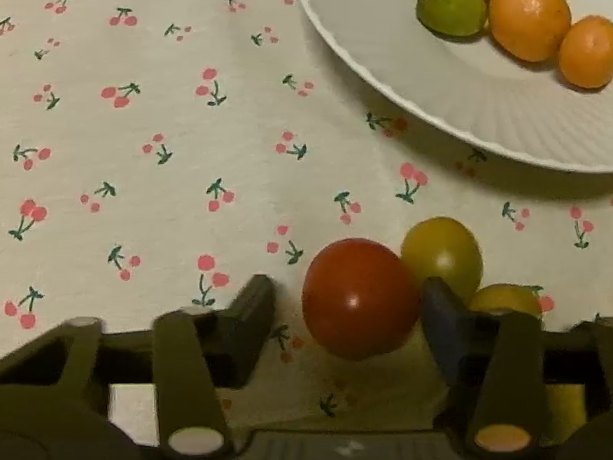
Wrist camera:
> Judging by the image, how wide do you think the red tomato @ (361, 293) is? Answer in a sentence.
From the image, the width of the red tomato @ (361, 293) is estimated at 3.5 cm.
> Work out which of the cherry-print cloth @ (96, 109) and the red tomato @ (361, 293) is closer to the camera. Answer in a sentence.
The nearer to the camera, of the cherry-print cloth @ (96, 109) and the red tomato @ (361, 293), is the red tomato.
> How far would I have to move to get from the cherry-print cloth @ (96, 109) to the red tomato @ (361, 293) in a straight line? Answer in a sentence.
The cherry-print cloth @ (96, 109) and the red tomato @ (361, 293) are 13.6 cm apart.
